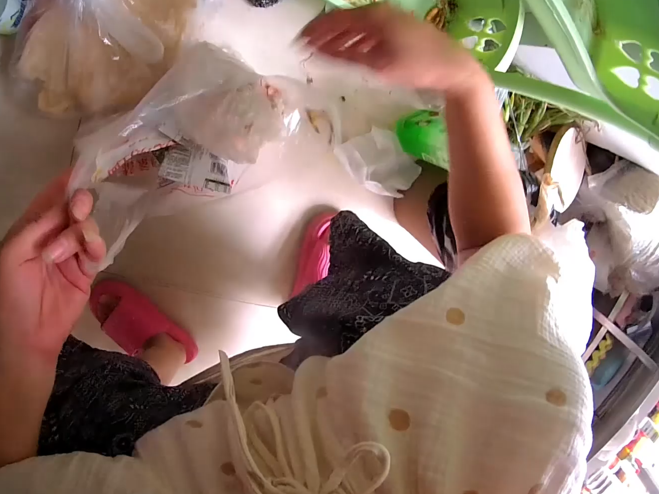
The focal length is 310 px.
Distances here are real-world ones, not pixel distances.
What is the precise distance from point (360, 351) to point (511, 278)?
0.13 meters

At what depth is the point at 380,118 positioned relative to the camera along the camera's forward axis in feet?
1.75

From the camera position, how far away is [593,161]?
1.938 ft

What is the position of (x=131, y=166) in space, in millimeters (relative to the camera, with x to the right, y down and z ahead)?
(-274, -115, 353)

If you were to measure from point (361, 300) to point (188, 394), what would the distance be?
250mm

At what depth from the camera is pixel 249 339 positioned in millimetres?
593

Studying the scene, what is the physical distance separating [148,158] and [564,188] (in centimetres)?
78.7

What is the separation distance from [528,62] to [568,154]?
0.21m

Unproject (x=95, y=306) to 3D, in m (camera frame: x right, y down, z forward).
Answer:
(-0.420, 0.107, 0.428)

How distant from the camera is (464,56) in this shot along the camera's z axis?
18.3 centimetres

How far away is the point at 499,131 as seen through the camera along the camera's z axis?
0.22 m

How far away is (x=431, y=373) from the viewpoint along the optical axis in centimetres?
17.0

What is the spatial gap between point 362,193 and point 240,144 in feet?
1.08

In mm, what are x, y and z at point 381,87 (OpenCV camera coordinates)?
(99, -292, 504)

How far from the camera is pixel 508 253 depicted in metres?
0.23

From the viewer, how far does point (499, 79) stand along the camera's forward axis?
357 millimetres

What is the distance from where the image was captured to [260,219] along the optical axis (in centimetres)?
54.1

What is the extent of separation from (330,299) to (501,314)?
0.15 metres
